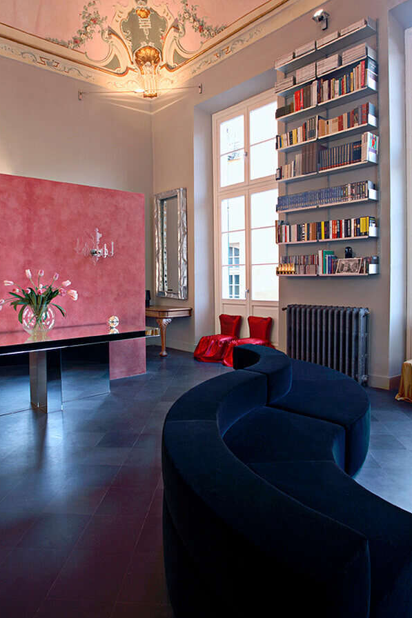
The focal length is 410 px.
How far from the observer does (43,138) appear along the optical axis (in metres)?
6.11

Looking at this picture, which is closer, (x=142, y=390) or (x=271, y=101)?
(x=142, y=390)

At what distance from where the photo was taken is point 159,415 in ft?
12.1

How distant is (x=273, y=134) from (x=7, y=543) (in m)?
5.67

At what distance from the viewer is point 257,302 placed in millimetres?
6196

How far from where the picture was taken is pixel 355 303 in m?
4.59

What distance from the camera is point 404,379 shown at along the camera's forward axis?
3.93 meters

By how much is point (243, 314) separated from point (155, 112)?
399 cm

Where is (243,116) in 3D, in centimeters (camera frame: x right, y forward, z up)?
(59, 622, 298)

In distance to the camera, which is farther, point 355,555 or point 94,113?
point 94,113

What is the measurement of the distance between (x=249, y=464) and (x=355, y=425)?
0.76 metres

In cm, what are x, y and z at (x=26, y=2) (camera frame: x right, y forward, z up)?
(-245, 537, 418)

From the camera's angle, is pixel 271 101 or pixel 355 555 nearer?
pixel 355 555

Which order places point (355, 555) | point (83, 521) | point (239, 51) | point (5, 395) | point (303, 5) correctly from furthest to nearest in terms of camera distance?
1. point (239, 51)
2. point (303, 5)
3. point (5, 395)
4. point (83, 521)
5. point (355, 555)

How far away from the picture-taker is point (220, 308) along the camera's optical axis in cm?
687

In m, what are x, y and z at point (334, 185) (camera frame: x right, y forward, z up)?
(1.47, 4.65, 1.42)

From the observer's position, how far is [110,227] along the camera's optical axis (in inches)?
196

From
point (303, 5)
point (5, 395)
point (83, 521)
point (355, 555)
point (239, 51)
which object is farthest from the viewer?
point (239, 51)

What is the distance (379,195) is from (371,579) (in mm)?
3898

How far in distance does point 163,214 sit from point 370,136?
3927mm

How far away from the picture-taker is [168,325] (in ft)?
23.8

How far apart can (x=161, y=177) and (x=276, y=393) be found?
5.54m

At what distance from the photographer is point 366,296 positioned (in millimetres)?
4473
